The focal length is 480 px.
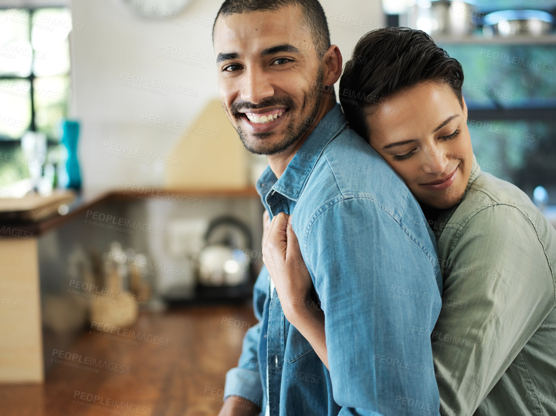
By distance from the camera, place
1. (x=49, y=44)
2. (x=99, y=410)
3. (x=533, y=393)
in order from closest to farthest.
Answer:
(x=533, y=393) → (x=99, y=410) → (x=49, y=44)

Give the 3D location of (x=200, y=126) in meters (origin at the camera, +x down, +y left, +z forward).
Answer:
(-0.39, 0.37, 2.31)

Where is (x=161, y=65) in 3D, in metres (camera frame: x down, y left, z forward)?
(-0.70, 0.57, 2.38)

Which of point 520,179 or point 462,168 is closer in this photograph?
point 462,168

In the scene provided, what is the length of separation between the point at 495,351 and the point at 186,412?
96cm

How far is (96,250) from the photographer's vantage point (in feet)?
7.25

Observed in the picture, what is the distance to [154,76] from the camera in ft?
7.86

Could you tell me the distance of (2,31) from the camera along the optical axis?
2801 mm

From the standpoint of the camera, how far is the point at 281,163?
0.93 metres

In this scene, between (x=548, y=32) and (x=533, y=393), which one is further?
(x=548, y=32)

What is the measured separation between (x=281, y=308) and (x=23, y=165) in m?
2.68

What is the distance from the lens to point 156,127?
2.42 meters

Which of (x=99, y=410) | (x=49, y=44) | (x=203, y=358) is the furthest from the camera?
(x=49, y=44)

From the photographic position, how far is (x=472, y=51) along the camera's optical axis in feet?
8.43

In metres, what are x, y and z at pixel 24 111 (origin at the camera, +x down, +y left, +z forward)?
(-0.56, 1.48, 2.84)

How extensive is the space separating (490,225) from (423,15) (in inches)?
73.4

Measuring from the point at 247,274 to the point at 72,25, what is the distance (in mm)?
1491

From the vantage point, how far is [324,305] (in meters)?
0.58

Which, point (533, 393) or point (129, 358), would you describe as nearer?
point (533, 393)

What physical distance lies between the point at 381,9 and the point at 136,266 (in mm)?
1748

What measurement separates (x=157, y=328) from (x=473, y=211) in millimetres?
1635

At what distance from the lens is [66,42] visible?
2770 millimetres

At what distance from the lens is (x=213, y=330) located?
2.00 metres
